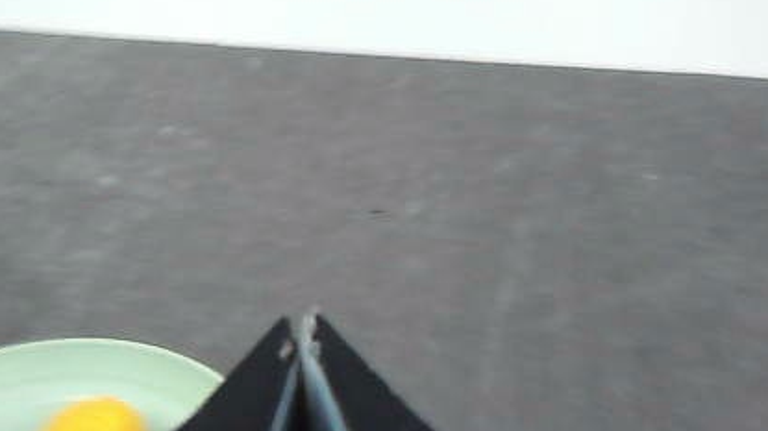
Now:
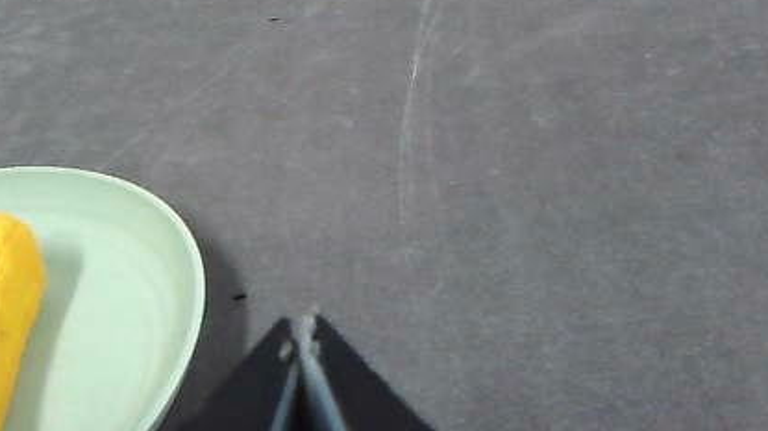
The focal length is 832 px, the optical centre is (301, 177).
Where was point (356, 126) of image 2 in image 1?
[442, 355]
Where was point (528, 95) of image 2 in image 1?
[609, 359]
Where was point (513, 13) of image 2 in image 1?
[603, 260]
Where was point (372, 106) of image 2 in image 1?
[460, 335]
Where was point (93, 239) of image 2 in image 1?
hidden
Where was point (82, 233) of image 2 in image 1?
hidden
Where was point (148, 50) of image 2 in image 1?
[257, 220]
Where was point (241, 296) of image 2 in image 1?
out of view
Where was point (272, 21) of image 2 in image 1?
[375, 213]
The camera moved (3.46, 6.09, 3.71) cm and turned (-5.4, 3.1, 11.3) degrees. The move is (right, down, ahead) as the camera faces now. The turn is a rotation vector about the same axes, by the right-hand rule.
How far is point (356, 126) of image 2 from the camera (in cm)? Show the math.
Match in image 1: (442, 355)
Lens distortion: small
With the camera's turn undone = (442, 355) rotated by (5.4, -3.1, -11.3) degrees = (418, 248)
Shift in y = 248 − 126 = 122 px
Pixels from centre = 248 − 177 = 71 px
Depth = (focal length × move down − pixels from centre × move ahead) / shift = (832 × 6.09 − 71 × 3.71) / 122 = (5066.88 − 263.41) / 122 = 4803.47 / 122 = 39.4 cm
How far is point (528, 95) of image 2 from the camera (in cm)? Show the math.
Match in image 1: (609, 359)
Lens distortion: small
With the camera's turn undone = (609, 359) rotated by (5.4, -3.1, -11.3) degrees = (577, 219)
Shift in y = 219 − 95 = 124 px
Pixels from centre = 219 − 177 = 42 px
Depth = (focal length × move down − pixels from centre × move ahead) / shift = (832 × 6.09 − 42 × 3.71) / 124 = (5066.88 − 155.82) / 124 = 4911.06 / 124 = 39.6 cm
